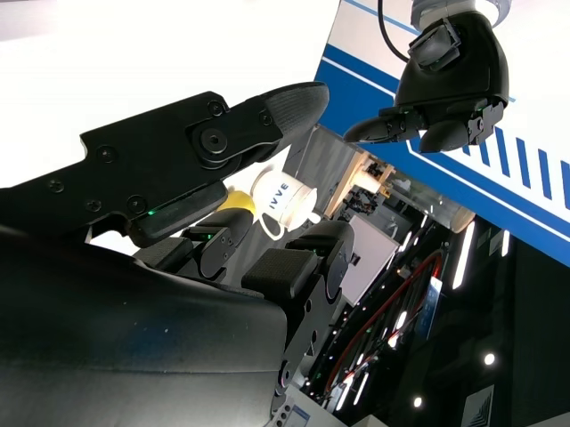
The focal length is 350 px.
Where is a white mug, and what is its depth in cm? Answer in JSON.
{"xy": [281, 197], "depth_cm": 62.8}
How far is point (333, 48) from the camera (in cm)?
121.6
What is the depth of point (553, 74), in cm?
91.8
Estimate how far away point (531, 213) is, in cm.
112.5
